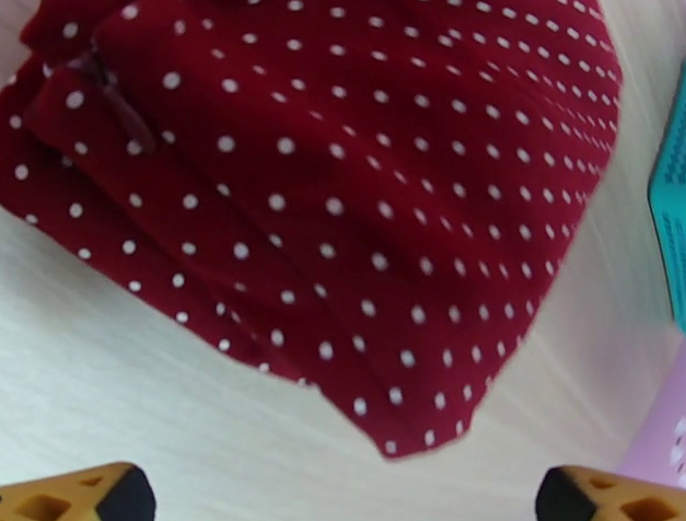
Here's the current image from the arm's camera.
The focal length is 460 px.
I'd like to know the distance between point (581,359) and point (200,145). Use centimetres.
32.1
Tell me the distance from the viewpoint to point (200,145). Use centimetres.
8.7
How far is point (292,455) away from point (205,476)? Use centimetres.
4.0
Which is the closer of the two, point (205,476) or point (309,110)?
point (309,110)
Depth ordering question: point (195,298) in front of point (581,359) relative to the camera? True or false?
true
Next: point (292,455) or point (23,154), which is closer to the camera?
point (23,154)
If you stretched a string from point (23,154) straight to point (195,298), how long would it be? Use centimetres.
5.9
